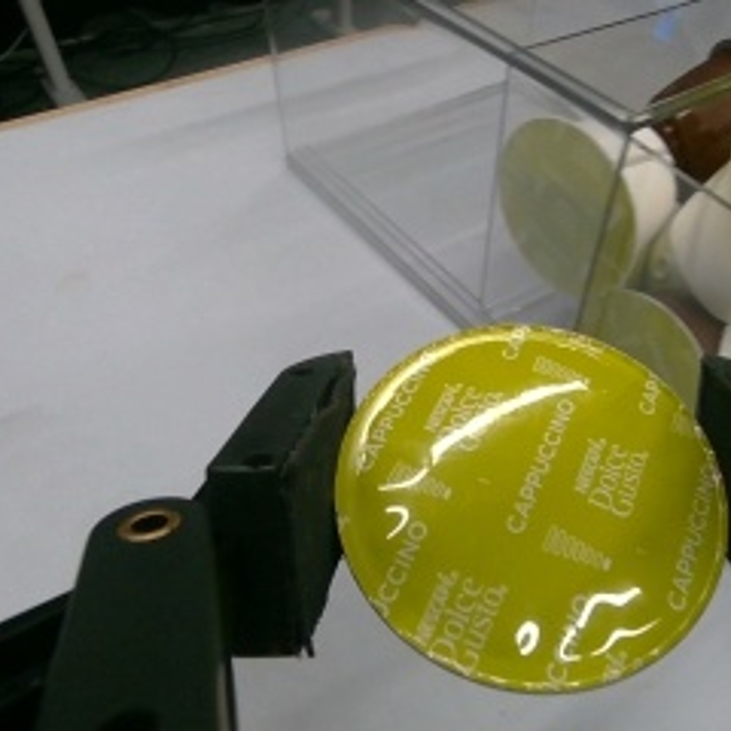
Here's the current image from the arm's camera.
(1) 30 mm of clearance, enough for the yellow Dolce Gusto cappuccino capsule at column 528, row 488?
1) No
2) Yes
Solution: 1
